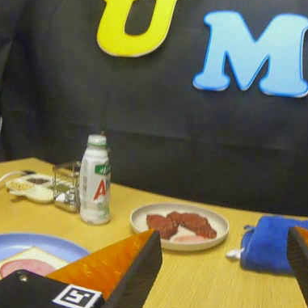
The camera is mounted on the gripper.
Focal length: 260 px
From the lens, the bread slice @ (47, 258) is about 334 mm away.
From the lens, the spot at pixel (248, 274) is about 366 mm away.
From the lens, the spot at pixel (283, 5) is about 629 mm away.
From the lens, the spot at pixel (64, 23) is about 916 mm away.
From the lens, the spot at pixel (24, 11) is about 973 mm away.
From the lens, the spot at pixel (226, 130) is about 739 mm away.
